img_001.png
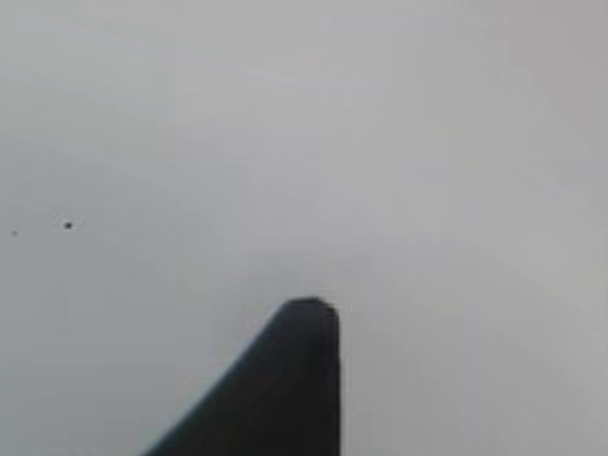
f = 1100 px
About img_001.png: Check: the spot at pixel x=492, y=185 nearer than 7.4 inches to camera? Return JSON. {"value": false}
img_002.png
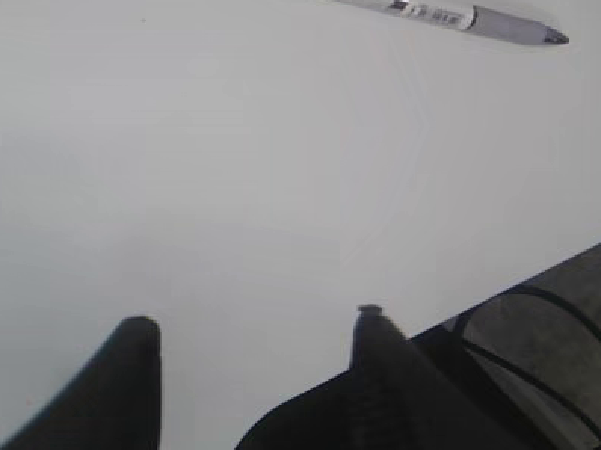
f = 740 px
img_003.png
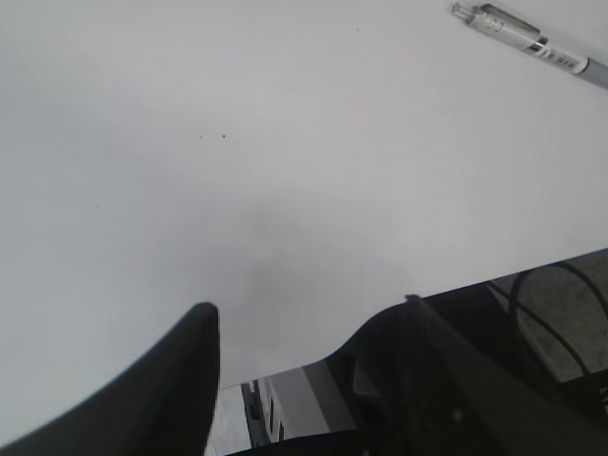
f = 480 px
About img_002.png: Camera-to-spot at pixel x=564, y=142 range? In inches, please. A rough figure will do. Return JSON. {"value_in": 15}
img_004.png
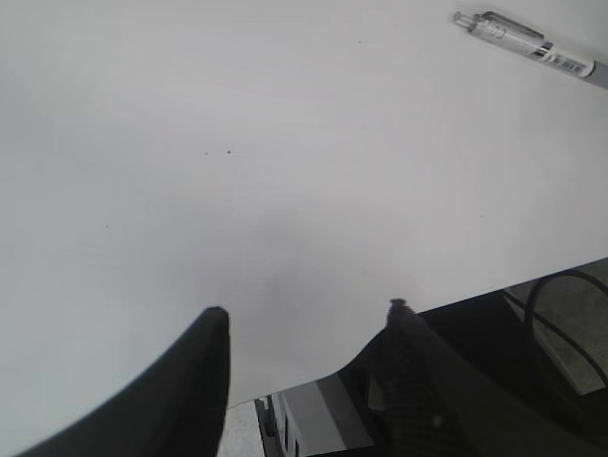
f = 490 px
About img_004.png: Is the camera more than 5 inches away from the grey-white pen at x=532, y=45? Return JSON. {"value": true}
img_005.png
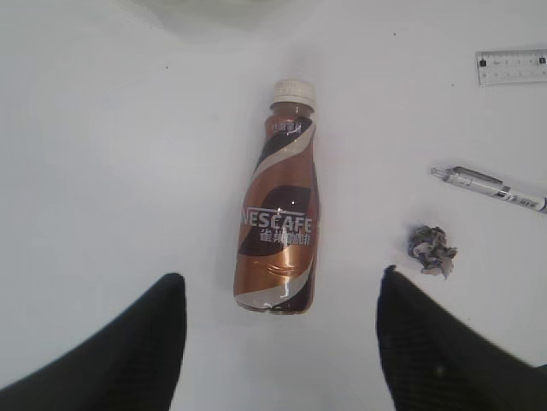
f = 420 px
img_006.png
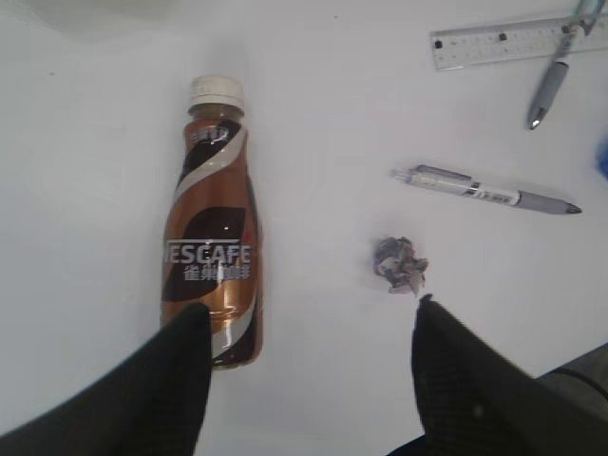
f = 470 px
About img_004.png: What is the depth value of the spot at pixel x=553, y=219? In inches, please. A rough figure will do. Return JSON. {"value_in": 13}
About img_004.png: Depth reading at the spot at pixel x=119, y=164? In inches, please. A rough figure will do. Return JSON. {"value_in": 11}
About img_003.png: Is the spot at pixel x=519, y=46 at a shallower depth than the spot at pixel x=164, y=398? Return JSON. {"value": false}
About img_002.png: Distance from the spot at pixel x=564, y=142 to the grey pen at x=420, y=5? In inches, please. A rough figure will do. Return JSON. {"value_in": 4}
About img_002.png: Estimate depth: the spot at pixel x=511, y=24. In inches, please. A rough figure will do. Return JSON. {"value_in": 14}
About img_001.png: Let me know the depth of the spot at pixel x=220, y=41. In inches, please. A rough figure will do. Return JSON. {"value_in": 12}
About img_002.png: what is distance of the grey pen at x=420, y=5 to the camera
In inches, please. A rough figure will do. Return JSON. {"value_in": 13}
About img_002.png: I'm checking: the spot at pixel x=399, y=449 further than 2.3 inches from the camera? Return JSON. {"value": true}
